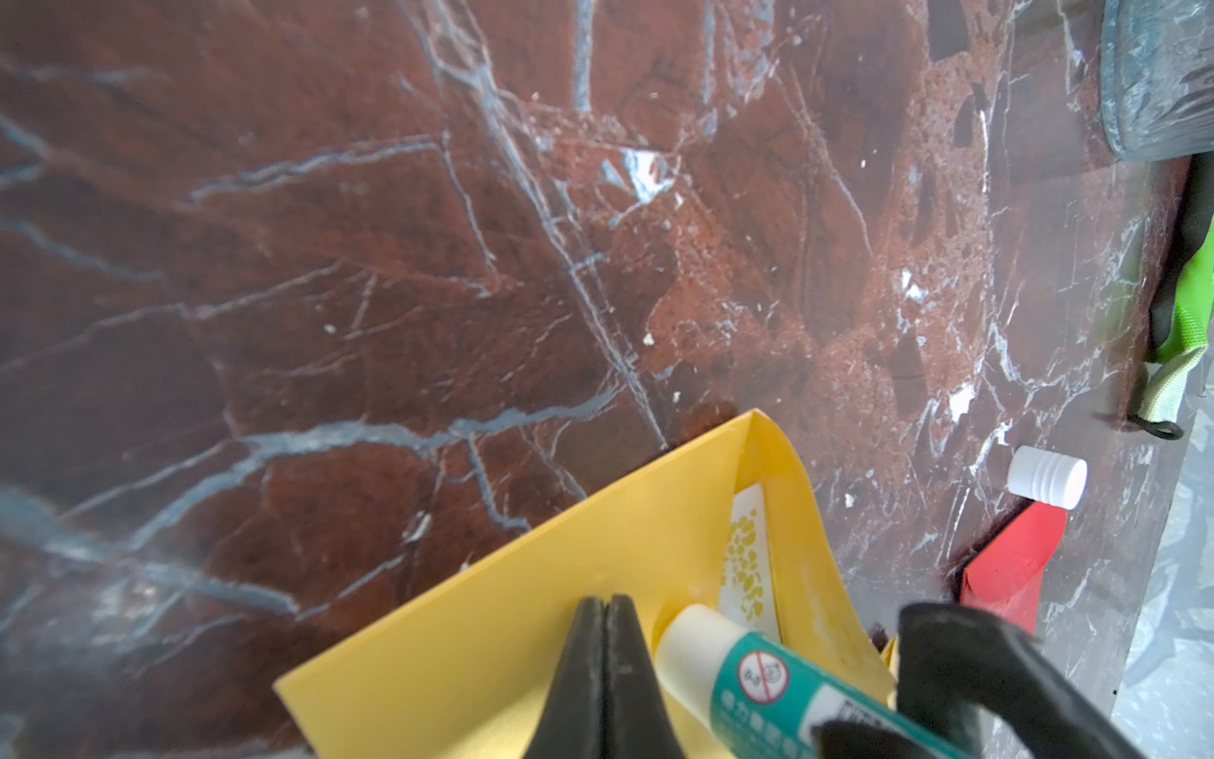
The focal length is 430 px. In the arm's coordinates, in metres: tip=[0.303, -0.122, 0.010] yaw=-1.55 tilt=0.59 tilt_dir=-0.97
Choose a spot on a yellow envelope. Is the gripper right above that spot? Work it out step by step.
Yellow envelope: at (527, 592)
Spot straight below the gripper: (594, 605)
Offset right in the image: about -0.016 m
Offset up in the image: about 0.009 m
Image right, in the arm's axes = (cos(yaw), sin(yaw)) = (cos(-1.55), sin(-1.55)) = (0.021, -1.000)
Image up, in the arm's axes = (-sin(yaw), cos(yaw)) = (1.000, 0.021)
Move = offset right * image right + offset up * image up = -0.016 * (0.021, -1.000) + 0.009 * (1.000, 0.021) = (0.009, 0.016) m
Target = tip + move = (0.303, -0.122) + (0.009, 0.016) = (0.312, -0.106) m
Length of the move = sqrt(0.009^2 + 0.016^2) = 0.018 m
Lined up (within 0.02 m)? 0.018 < 0.02, so yes
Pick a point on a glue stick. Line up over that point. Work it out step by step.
Glue stick: at (754, 677)
Spot straight below the gripper: (594, 605)
Offset right in the image: about 0.021 m
Offset up in the image: about -0.003 m
Image right, in the arm's axes = (cos(yaw), sin(yaw)) = (cos(-1.55), sin(-1.55)) = (0.021, -1.000)
Image up, in the arm's axes = (-sin(yaw), cos(yaw)) = (1.000, 0.021)
Move = offset right * image right + offset up * image up = 0.021 * (0.021, -1.000) + (-0.003) * (1.000, 0.021) = (-0.003, -0.021) m
Target = tip + move = (0.303, -0.122) + (-0.003, -0.021) = (0.300, -0.143) m
Length of the move = sqrt((-0.003)^2 + (-0.021)^2) = 0.021 m
Lined up before the move (within 0.02 m)? 0.021 >= 0.02, so no
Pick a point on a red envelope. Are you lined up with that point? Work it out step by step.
Red envelope: at (1005, 565)
Spot straight below the gripper: (594, 605)
Offset right in the image: about 0.230 m
Offset up in the image: about -0.058 m, after correcting for the viewing angle (in raw pixels, the point is above the landing spot)
Image right, in the arm's axes = (cos(yaw), sin(yaw)) = (cos(-1.55), sin(-1.55)) = (0.021, -1.000)
Image up, in the arm's axes = (-sin(yaw), cos(yaw)) = (1.000, 0.021)
Move = offset right * image right + offset up * image up = 0.230 * (0.021, -1.000) + (-0.058) * (1.000, 0.021) = (-0.053, -0.231) m
Target = tip + move = (0.303, -0.122) + (-0.053, -0.231) = (0.250, -0.353) m
Length of the move = sqrt((-0.053)^2 + (-0.231)^2) = 0.237 m
Lined up (within 0.02 m)? 0.237 >= 0.02, so no
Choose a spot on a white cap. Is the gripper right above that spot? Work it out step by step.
White cap: at (1047, 477)
Spot straight below the gripper: (594, 605)
Offset right in the image: about 0.237 m
Offset up in the image: about -0.013 m, after correcting for the viewing angle (in raw pixels, the point is above the landing spot)
Image right, in the arm's axes = (cos(yaw), sin(yaw)) = (cos(-1.55), sin(-1.55)) = (0.021, -1.000)
Image up, in the arm's axes = (-sin(yaw), cos(yaw)) = (1.000, 0.021)
Move = offset right * image right + offset up * image up = 0.237 * (0.021, -1.000) + (-0.013) * (1.000, 0.021) = (-0.008, -0.237) m
Target = tip + move = (0.303, -0.122) + (-0.008, -0.237) = (0.295, -0.359) m
Length of the move = sqrt((-0.008)^2 + (-0.237)^2) = 0.237 m
Lined up (within 0.02 m)? 0.237 >= 0.02, so no
